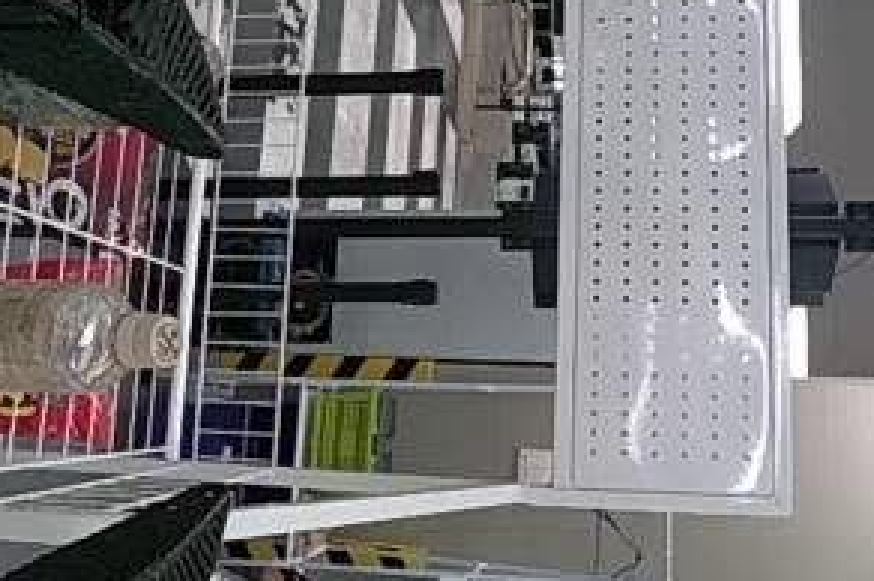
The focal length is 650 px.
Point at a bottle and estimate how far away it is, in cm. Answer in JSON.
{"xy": [46, 336], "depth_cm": 33.6}
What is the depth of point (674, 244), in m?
0.552
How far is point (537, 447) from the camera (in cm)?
217.3
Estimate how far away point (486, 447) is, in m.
2.198
